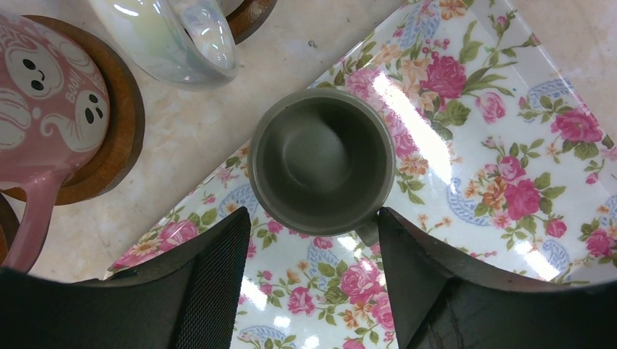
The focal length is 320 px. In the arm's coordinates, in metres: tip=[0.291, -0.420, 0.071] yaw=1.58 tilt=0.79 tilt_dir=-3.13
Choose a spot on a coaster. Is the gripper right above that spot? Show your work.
Coaster: pixel (101, 174)
Going straight down, the gripper lands at: (313, 215)
Offset right in the image ≈ -0.126 m
Offset up in the image ≈ 0.016 m
Image right, in the arm's axes = (cos(yaw), sin(yaw)) = (cos(1.58), sin(1.58)) = (-0.009, 1.000)
Image up, in the arm's axes = (-sin(yaw), cos(yaw)) = (-1.000, -0.009)
Move = offset right × image right + offset up × image up = -0.126 × (-0.009, 1.000) + 0.016 × (-1.000, -0.009) = (-0.015, -0.126) m
Goal = tip + move = (0.291, -0.420) + (-0.015, -0.126) = (0.276, -0.546) m
Distance to move = √((-0.015)² + (-0.126)²) = 0.127 m
Lined up (within 0.02 m)? 0.127 ≥ 0.02, so no
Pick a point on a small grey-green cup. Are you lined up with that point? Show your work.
Small grey-green cup: pixel (320, 149)
Going straight down, the gripper lands at: (313, 215)
Offset right in the image ≈ 0.002 m
Offset up in the image ≈ 0.031 m
Image right, in the arm's axes = (cos(yaw), sin(yaw)) = (cos(1.58), sin(1.58)) = (-0.009, 1.000)
Image up, in the arm's axes = (-sin(yaw), cos(yaw)) = (-1.000, -0.009)
Move = offset right × image right + offset up × image up = 0.002 × (-0.009, 1.000) + 0.031 × (-1.000, -0.009) = (-0.031, 0.002) m
Goal = tip + move = (0.291, -0.420) + (-0.031, 0.002) = (0.260, -0.418) m
Distance to move = √((-0.031)² + 0.002²) = 0.031 m
Lined up (within 0.02 m)? 0.031 ≥ 0.02, so no
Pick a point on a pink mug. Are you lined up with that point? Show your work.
Pink mug: pixel (54, 99)
Going straight down, the gripper lands at: (313, 215)
Offset right in the image ≈ -0.115 m
Offset up in the image ≈ 0.052 m
Image right, in the arm's axes = (cos(yaw), sin(yaw)) = (cos(1.58), sin(1.58)) = (-0.009, 1.000)
Image up, in the arm's axes = (-sin(yaw), cos(yaw)) = (-1.000, -0.009)
Move = offset right × image right + offset up × image up = -0.115 × (-0.009, 1.000) + 0.052 × (-1.000, -0.009) = (-0.051, -0.115) m
Goal = tip + move = (0.291, -0.420) + (-0.051, -0.115) = (0.240, -0.535) m
Distance to move = √((-0.051)² + (-0.115)²) = 0.126 m
Lined up (within 0.02 m)? 0.126 ≥ 0.02, so no
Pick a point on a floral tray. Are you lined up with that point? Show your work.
Floral tray: pixel (504, 188)
Going straight down, the gripper lands at: (313, 215)
Offset right in the image ≈ 0.121 m
Offset up in the image ≈ 0.007 m
Image right, in the arm's axes = (cos(yaw), sin(yaw)) = (cos(1.58), sin(1.58)) = (-0.009, 1.000)
Image up, in the arm's axes = (-sin(yaw), cos(yaw)) = (-1.000, -0.009)
Move = offset right × image right + offset up × image up = 0.121 × (-0.009, 1.000) + 0.007 × (-1.000, -0.009) = (-0.008, 0.121) m
Goal = tip + move = (0.291, -0.420) + (-0.008, 0.121) = (0.283, -0.299) m
Distance to move = √((-0.008)² + 0.121²) = 0.121 m
Lined up (within 0.02 m)? 0.121 ≥ 0.02, so no
